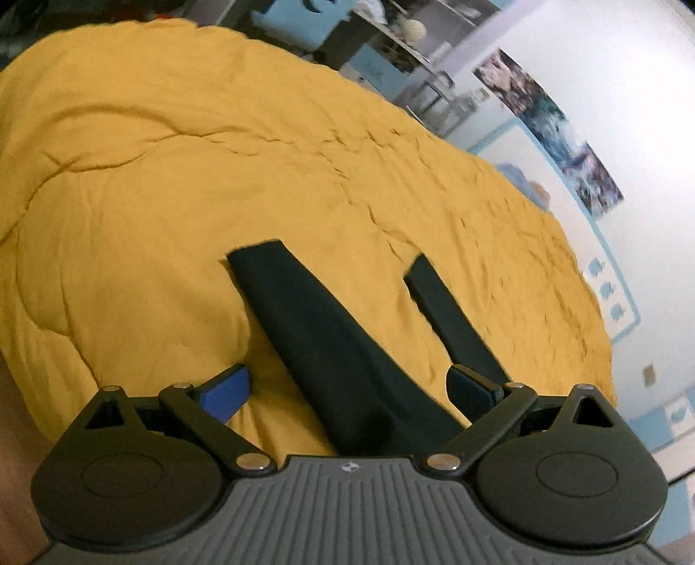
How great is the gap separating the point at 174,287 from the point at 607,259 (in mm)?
2206

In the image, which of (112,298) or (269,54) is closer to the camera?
(112,298)

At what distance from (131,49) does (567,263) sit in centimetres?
174.6

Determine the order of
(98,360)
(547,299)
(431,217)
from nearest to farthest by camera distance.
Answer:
(98,360) < (431,217) < (547,299)

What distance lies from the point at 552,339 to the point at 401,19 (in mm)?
2100

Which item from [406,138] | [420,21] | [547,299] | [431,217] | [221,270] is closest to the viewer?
[221,270]

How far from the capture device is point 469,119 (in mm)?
1797

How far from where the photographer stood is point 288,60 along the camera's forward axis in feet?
1.25

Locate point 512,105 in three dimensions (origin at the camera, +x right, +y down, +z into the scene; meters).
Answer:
(1.037, -1.152, 1.623)

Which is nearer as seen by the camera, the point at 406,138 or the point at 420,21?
the point at 406,138

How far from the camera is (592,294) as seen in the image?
143.9 cm

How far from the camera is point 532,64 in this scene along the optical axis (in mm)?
1452

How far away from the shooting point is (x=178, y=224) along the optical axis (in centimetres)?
16.5

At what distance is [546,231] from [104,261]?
1634mm

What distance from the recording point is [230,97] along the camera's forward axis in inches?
10.14

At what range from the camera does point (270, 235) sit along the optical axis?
0.22 metres

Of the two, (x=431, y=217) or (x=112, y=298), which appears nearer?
(x=112, y=298)

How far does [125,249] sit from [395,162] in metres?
0.47

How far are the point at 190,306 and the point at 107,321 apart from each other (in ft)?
0.14

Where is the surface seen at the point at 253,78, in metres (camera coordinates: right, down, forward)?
(-0.109, -0.238, 0.303)

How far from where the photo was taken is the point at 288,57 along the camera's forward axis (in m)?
0.39

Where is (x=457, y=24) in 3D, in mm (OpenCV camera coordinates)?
(682, -1656, 1452)

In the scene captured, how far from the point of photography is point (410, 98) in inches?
62.27
